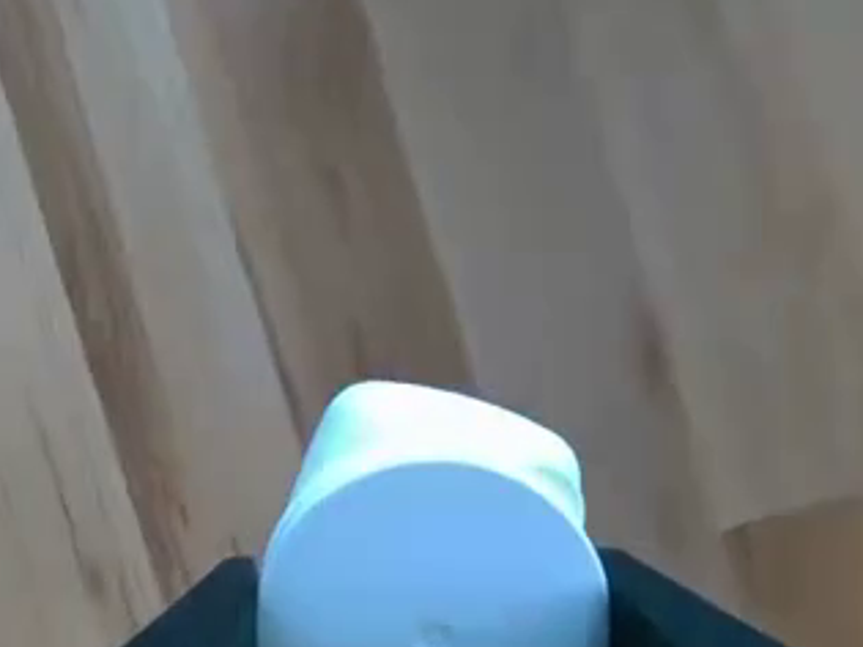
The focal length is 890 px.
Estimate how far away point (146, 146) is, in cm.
21.0
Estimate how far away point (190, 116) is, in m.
0.208
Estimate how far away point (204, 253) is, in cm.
21.1
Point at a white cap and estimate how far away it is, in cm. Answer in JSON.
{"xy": [436, 590], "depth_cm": 9.4}
